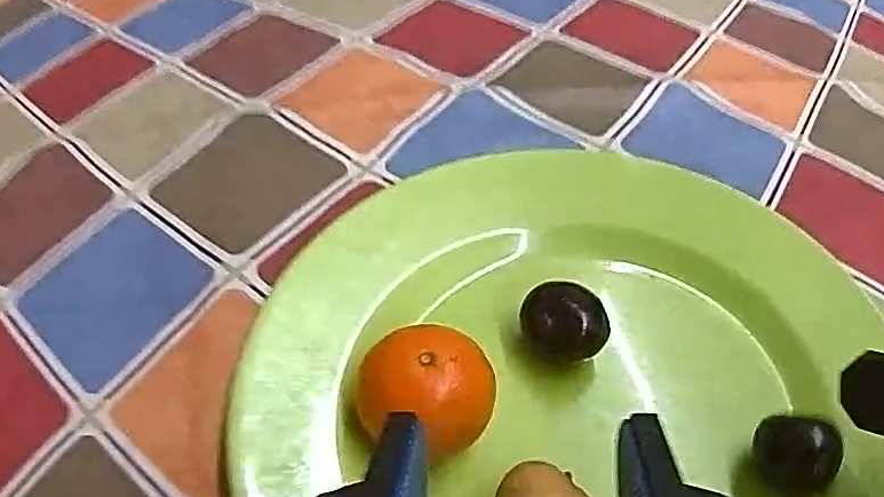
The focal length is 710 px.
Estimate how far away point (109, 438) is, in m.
0.198
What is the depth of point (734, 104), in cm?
35.6
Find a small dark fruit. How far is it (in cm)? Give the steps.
Location: (564, 321)
Edges: (550, 281), (577, 362)
Span in pixels = √((577 - 550)² + (362 - 281)²) = 85 px
True span ≈ 2.7 cm
Distance = focal length · true span / span in pixels = 710 · 2.7 / 85 = 22.6 cm
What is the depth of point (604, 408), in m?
0.220
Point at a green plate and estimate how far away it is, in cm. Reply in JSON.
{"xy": [735, 321], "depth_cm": 24.7}
